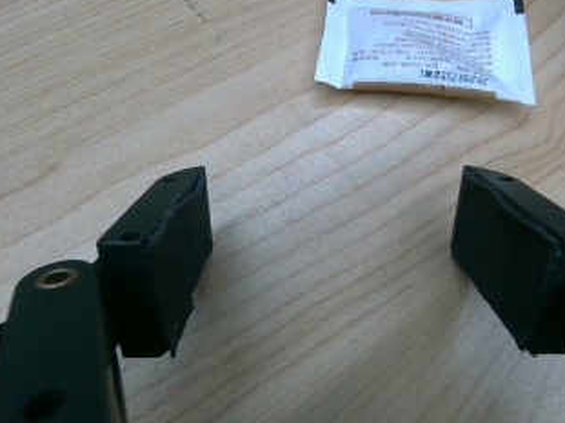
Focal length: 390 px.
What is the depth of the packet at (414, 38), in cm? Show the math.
Actual size: about 6.6 cm
Edge pixels: (324, 30), (527, 48)
Apparent size = sqrt((527 - 324)^2 + (48 - 30)^2) = 204 px
Distance from the camera = focal length * actual size / apparent size = 390 * 6.6 / 204 = 12.6 cm
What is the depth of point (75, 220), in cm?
10.6
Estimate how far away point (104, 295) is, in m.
0.064
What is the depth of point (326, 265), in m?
0.101
